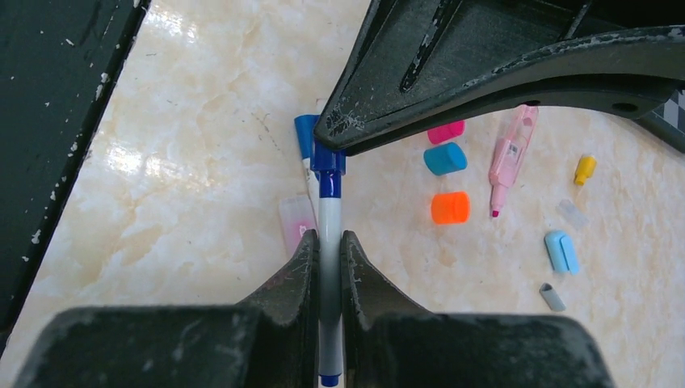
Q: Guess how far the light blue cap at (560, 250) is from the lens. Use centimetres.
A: 35.6 cm
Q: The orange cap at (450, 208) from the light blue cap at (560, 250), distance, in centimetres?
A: 15.7 cm
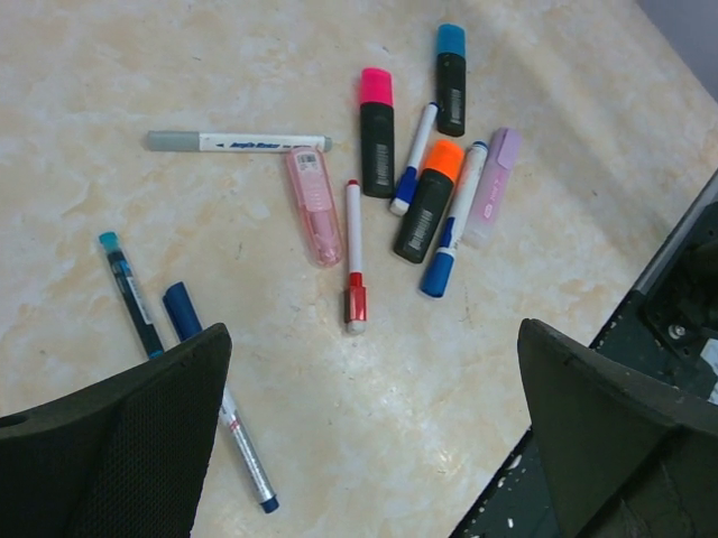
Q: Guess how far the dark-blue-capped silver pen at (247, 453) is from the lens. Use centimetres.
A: 27.5 cm
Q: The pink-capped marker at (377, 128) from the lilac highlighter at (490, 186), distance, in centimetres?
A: 10.4 cm
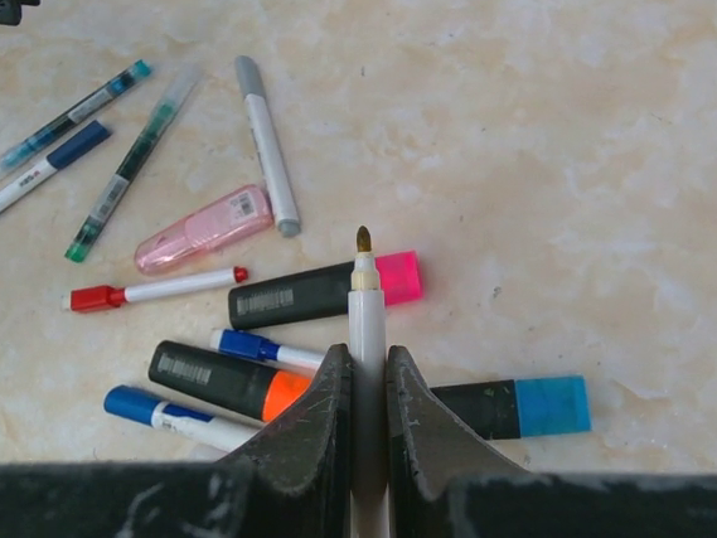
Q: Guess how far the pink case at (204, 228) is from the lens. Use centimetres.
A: 31.3 cm
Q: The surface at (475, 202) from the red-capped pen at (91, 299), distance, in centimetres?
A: 22.4 cm
